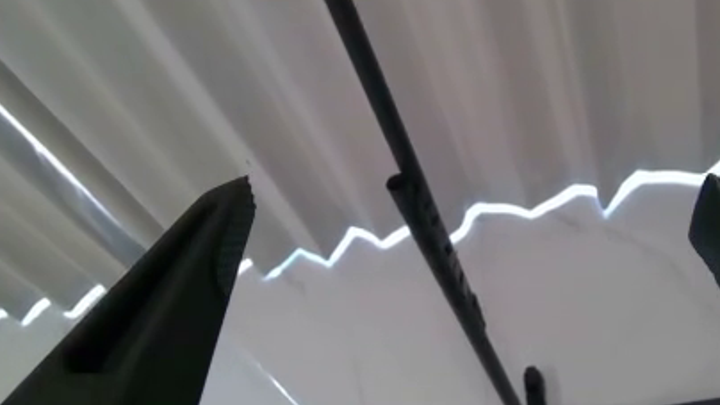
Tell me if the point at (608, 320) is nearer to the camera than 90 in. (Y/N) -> Y
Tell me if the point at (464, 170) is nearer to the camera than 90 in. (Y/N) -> Y
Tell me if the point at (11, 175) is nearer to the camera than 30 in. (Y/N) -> N
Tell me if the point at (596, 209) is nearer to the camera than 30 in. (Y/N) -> N
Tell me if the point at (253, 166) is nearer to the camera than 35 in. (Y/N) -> N
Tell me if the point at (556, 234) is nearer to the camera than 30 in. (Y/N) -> N
